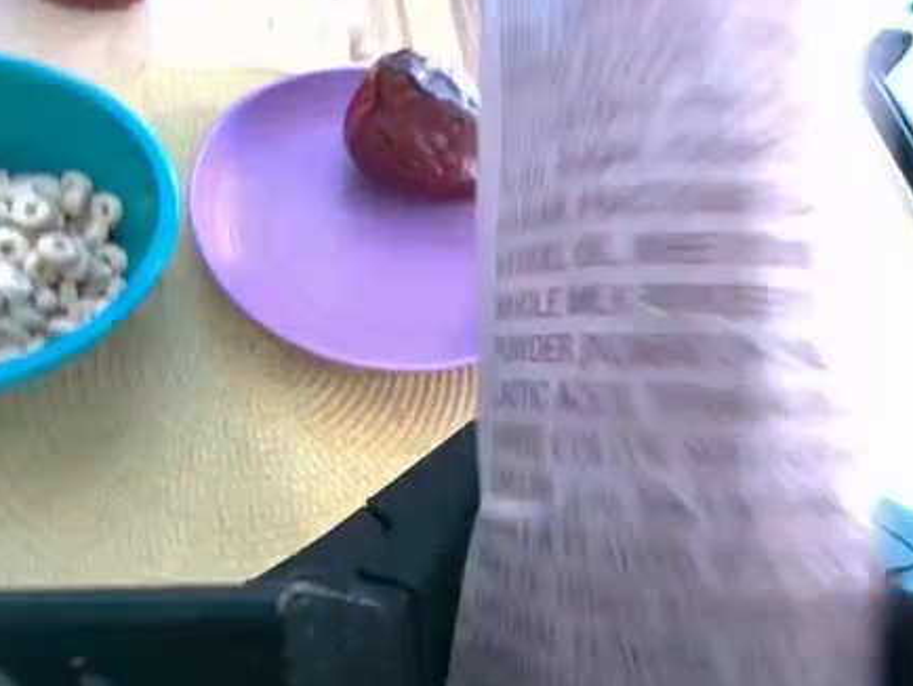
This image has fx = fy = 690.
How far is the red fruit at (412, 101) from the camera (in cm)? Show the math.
Actual span ~ 7.2 cm
Edges: (409, 193), (414, 48)
Span in the image = sqrt((414 - 409)**2 + (193 - 48)**2) = 145 px
Depth = focal length * actual span / span in the image = 690 * 7.2 / 145 = 34.3 cm
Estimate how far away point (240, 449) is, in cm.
29.6
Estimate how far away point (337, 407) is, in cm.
32.0
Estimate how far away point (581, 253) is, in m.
0.070
